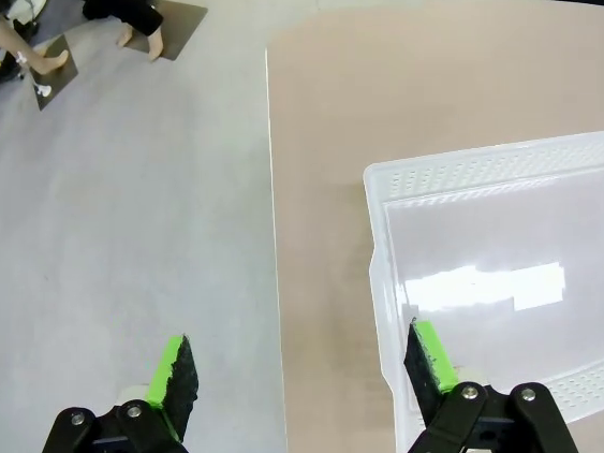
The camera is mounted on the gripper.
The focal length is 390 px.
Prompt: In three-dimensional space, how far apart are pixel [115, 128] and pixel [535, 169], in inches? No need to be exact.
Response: About 58 inches, straight-line.

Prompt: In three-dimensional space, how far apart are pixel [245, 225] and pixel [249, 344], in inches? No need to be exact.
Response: About 15 inches, straight-line.

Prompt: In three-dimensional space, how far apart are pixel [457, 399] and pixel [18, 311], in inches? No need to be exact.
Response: About 72 inches, straight-line.

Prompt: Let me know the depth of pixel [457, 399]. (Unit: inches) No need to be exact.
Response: Somewhere near 4 inches.

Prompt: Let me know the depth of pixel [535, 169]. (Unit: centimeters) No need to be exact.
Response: I'd estimate 29 centimeters.

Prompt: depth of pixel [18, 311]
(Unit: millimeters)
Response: 1364 millimeters, roughly.

